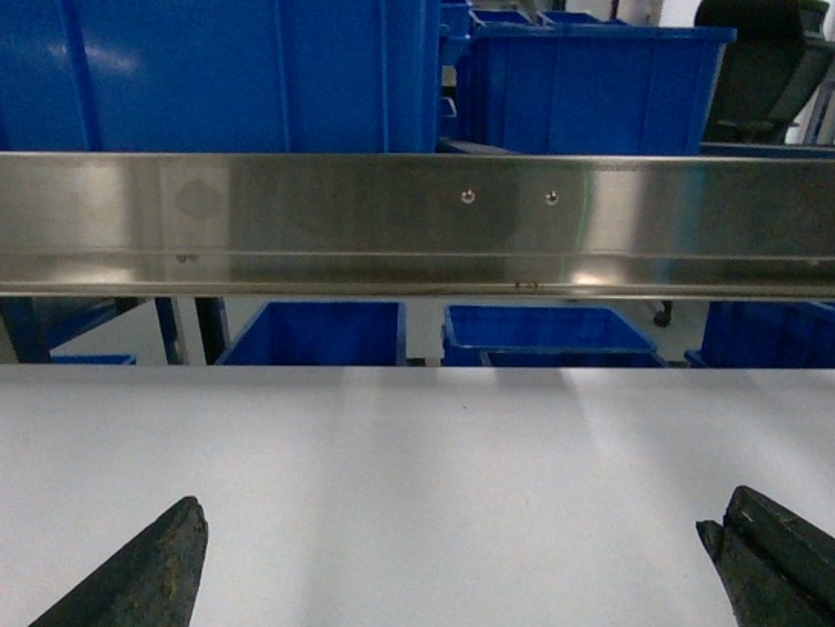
Question: Should the hand be moved left or right to match up with the blue crate at [46, 74]?
[a] left
[b] right
Answer: a

Question: Estimate how much forward motion is left before the fingertips come level with the blue crate at [46, 74].
[a] 0.363 m
[b] 0.795 m
[c] 3.829 m
[d] 1.745 m
Answer: a

